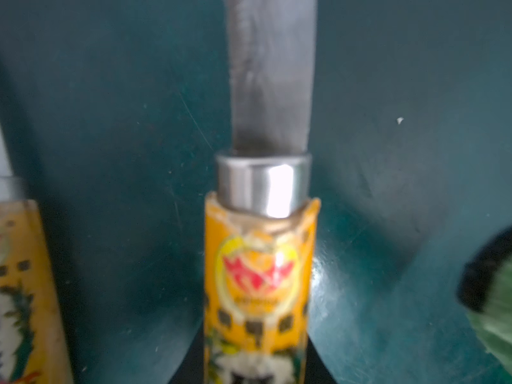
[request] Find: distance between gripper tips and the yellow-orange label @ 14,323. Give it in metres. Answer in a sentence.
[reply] The separation between the fingertips and the yellow-orange label @ 14,323 measures 0.083 m.
